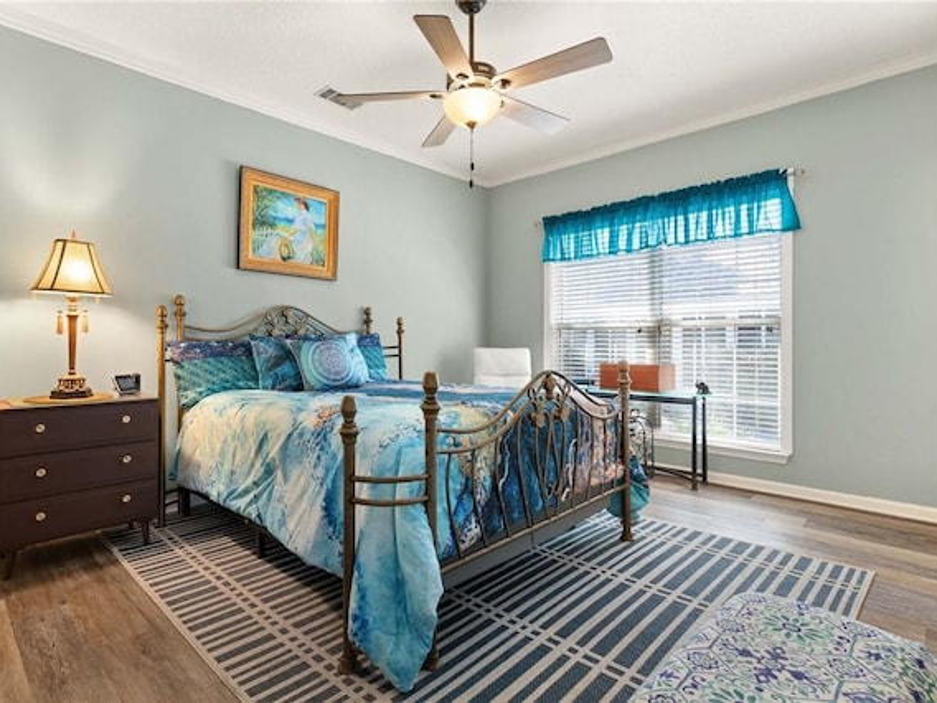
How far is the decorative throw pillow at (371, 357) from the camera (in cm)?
395.1
